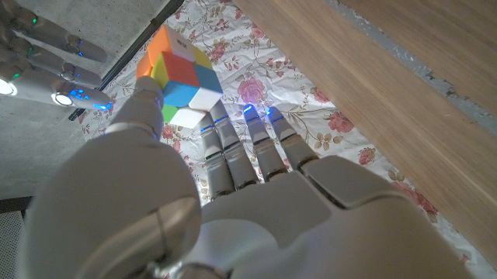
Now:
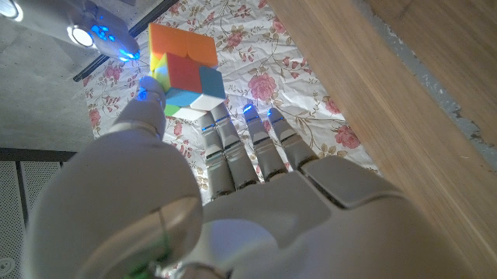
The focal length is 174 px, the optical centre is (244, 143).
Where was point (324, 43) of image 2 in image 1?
[301, 38]
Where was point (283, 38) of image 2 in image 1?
[263, 42]
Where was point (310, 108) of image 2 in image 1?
[300, 102]
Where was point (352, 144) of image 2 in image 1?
[346, 128]
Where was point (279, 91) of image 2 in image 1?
[268, 92]
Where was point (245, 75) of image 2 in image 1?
[233, 83]
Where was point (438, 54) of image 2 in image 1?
[401, 26]
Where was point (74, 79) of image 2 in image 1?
[70, 118]
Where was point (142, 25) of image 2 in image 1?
[127, 56]
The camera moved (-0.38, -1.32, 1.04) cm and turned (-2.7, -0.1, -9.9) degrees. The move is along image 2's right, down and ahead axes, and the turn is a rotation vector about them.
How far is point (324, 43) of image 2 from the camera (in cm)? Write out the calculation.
Same point in image 1: (301, 38)
Lens distortion: small, but non-square pixels can throw off triangulation
Depth by eye ≈ 36.0 cm
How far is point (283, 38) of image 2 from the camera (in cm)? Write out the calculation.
Same point in image 1: (263, 42)
Lens distortion: small, but non-square pixels can throw off triangulation
Depth by eye ≈ 53.4 cm
